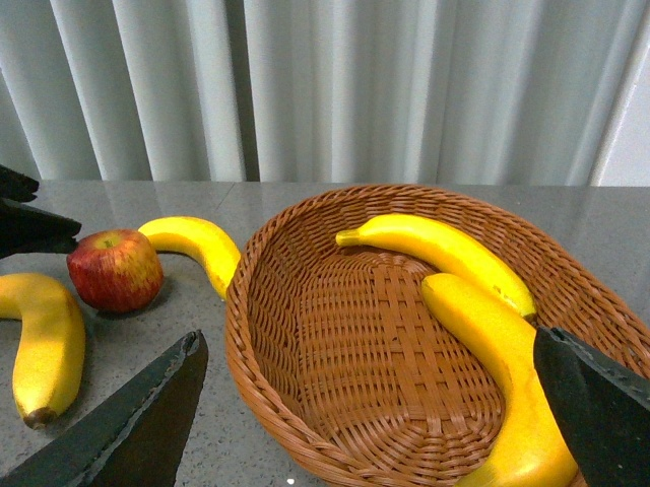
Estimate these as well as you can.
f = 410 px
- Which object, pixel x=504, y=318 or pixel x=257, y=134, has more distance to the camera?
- pixel x=257, y=134
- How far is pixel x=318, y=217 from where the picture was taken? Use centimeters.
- approximately 41.0 cm
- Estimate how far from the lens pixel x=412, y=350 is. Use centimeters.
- approximately 30.4 cm
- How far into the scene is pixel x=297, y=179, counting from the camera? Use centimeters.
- approximately 67.4 cm
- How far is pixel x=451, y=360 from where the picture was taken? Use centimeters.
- approximately 29.5 cm
